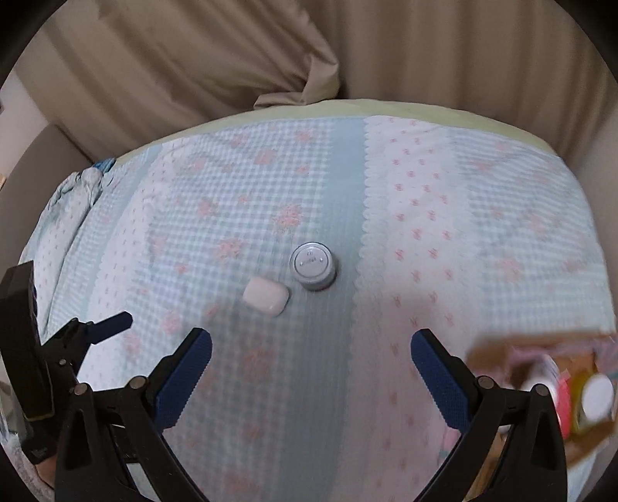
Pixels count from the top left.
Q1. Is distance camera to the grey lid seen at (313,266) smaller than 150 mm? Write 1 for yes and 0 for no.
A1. 0

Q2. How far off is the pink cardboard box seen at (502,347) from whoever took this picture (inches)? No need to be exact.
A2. 8 in

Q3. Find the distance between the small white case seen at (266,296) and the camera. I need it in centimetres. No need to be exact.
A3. 30 cm

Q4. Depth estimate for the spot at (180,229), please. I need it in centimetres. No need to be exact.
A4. 39 cm

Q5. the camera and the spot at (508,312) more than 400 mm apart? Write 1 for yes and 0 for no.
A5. 0

